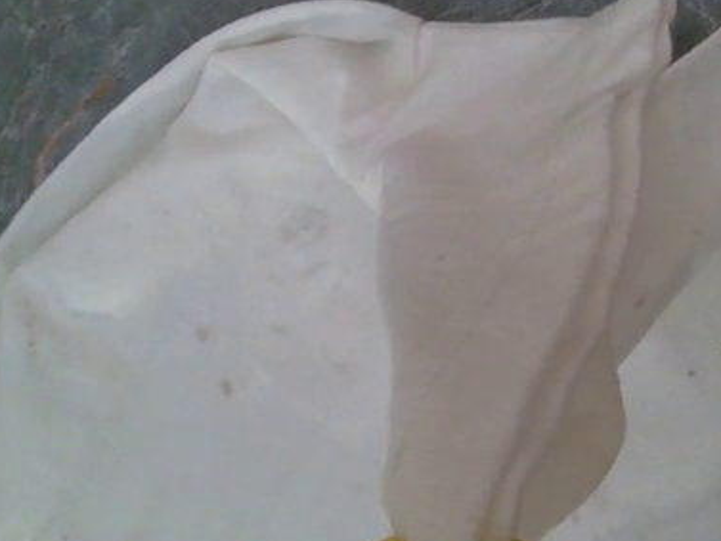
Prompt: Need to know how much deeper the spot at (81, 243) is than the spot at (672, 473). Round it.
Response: approximately 11 centimeters

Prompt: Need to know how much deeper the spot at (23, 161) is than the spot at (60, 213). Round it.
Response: approximately 5 centimeters

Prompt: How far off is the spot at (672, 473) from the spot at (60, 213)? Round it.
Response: approximately 26 centimeters

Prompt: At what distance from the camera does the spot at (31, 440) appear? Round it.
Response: approximately 34 centimeters

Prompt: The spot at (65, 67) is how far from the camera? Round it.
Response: approximately 35 centimeters

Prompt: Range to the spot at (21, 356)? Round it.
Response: approximately 33 centimeters

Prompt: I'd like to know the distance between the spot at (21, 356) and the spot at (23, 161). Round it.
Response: approximately 10 centimeters

